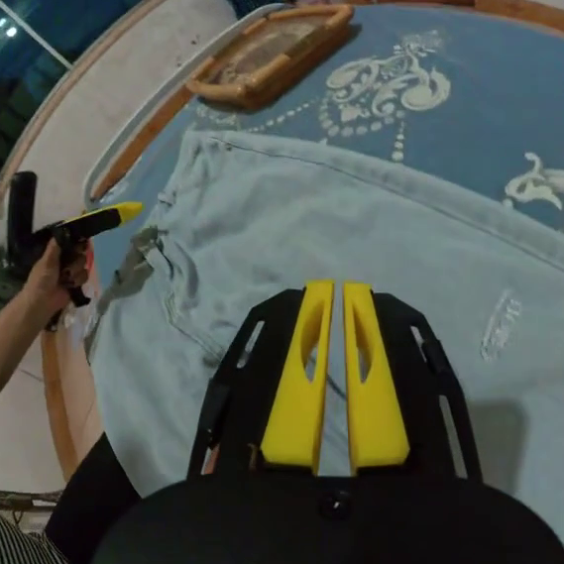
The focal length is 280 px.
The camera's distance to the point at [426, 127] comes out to 33.4 cm.
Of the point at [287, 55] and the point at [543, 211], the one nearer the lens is the point at [543, 211].
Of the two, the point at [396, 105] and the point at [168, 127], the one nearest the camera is the point at [396, 105].
